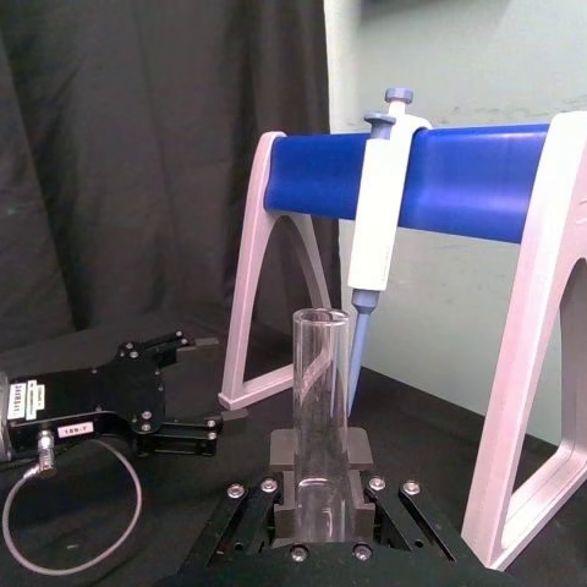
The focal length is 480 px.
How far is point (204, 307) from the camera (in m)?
0.83
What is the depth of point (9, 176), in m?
0.63
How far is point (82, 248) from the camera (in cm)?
72.9
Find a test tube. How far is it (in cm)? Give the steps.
Position in the image: (324, 504)
Edge pixels: (294, 426), (347, 425)
Size in the image = sqrt((347 - 294)^2 + (426 - 425)^2) = 53 px
Physical size ≈ 1.6 cm
Distance from the camera = focal length * physical size / size in the image = 480 * 1.6 / 53 = 14.5 cm
